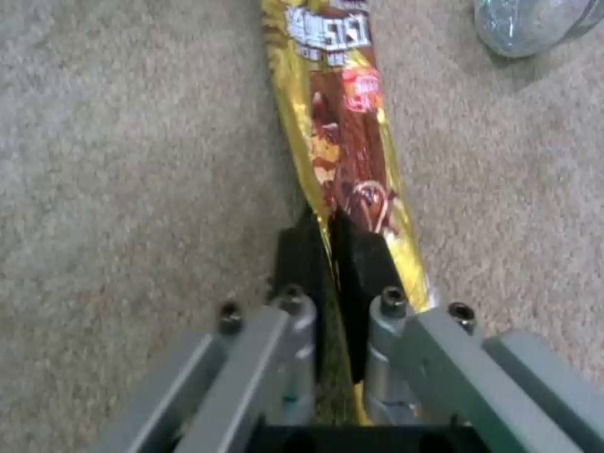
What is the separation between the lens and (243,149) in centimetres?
14.1

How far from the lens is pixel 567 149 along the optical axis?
20.9 centimetres

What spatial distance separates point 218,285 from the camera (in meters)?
0.123

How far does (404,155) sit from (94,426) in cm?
16.2

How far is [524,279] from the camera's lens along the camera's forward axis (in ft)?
0.551

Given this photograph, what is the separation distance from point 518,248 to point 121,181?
0.665 feet

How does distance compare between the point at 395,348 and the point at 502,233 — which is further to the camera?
the point at 502,233

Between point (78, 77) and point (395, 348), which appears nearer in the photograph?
point (395, 348)

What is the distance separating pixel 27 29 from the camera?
0.423 feet

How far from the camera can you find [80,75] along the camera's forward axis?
0.426ft

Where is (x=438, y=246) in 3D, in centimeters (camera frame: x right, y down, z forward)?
(7.0, 0.8, 15.8)

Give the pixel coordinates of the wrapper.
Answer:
(342, 126)

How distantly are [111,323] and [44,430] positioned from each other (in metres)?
0.029

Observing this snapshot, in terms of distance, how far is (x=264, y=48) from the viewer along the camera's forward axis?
6.29 inches

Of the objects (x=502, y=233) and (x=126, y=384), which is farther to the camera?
(x=502, y=233)

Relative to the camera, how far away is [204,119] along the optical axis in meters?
0.140

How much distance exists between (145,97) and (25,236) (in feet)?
0.198

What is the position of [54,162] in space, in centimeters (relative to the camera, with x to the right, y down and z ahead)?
(-9.7, -1.9, 11.8)
